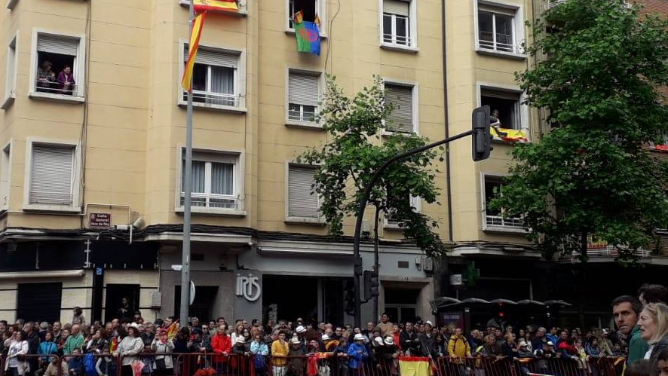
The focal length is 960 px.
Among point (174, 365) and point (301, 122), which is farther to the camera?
point (301, 122)

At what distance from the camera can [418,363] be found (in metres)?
21.1

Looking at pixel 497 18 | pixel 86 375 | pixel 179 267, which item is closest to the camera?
pixel 86 375

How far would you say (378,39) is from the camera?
30.0 m

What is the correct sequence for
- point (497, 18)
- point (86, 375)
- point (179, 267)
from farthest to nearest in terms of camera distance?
point (497, 18), point (179, 267), point (86, 375)

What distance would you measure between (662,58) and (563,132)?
3.81 metres

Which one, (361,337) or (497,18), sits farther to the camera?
(497,18)

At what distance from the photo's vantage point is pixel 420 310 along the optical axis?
2937 cm

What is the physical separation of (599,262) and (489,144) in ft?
38.3

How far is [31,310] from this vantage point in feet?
82.4

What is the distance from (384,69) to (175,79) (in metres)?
7.11

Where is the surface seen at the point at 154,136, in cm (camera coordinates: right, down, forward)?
(-493, -141, 2628)

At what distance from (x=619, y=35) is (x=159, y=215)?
13.6m

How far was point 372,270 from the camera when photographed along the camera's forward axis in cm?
2761

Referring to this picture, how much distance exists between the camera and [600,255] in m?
30.7

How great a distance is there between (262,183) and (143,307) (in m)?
5.00

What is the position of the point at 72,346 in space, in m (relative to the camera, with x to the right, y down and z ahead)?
(-5.42, 3.28, 19.97)

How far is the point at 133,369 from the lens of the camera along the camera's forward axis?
19.1 metres

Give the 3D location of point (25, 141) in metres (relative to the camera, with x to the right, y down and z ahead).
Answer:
(-8.15, -1.23, 25.08)

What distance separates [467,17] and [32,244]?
1506cm

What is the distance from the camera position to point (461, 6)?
30.7 meters

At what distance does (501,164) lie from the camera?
3040cm

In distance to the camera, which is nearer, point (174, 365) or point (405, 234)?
point (174, 365)
